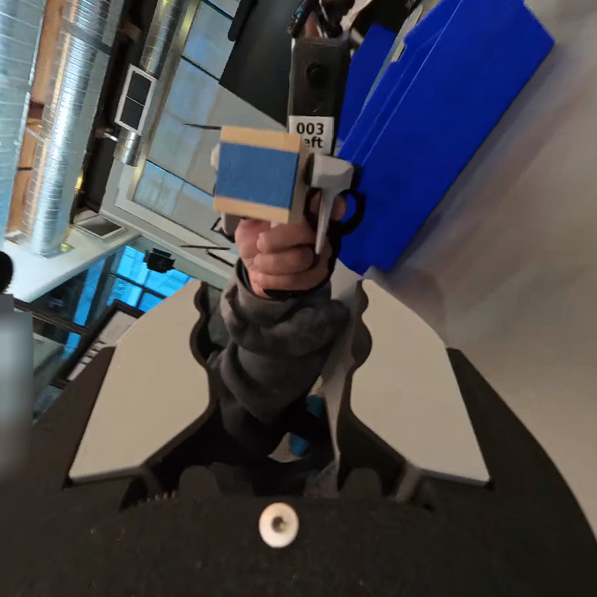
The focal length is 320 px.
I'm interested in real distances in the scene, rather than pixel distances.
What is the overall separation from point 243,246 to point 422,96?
0.747 ft

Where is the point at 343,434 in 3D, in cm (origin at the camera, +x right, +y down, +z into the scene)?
(1.0, 3.2, 7.5)

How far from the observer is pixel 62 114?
2.798m

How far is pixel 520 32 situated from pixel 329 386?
0.407m

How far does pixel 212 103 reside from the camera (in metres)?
4.599

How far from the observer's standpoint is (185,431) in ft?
0.214

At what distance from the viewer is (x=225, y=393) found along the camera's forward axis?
46.8 centimetres

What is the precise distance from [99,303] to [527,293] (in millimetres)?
5479

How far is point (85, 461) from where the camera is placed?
0.059m

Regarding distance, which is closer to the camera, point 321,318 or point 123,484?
point 123,484

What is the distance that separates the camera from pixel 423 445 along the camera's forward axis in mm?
66

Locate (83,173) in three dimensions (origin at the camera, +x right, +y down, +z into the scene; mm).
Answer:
(-2975, -1712, 4278)

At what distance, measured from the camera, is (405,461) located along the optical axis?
6.3 cm

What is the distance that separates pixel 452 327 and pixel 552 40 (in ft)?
0.976

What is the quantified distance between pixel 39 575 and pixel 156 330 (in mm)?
59

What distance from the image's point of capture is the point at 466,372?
8.4 centimetres

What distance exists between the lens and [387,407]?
73 millimetres

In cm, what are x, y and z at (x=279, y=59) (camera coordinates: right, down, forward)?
(-21.4, -250.7, 340.3)

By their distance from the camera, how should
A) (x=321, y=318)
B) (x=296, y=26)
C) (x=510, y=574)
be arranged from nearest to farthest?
(x=510, y=574)
(x=321, y=318)
(x=296, y=26)

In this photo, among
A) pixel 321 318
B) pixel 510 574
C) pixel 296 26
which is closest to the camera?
pixel 510 574

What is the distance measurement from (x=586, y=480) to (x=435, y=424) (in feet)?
0.437

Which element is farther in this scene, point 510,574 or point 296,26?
point 296,26

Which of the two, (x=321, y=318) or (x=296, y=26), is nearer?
(x=321, y=318)
